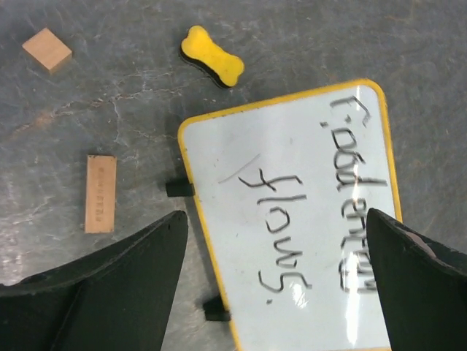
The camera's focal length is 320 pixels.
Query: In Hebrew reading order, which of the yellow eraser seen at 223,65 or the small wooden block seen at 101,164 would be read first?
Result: The yellow eraser
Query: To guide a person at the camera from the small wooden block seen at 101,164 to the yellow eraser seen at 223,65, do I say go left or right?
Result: Right
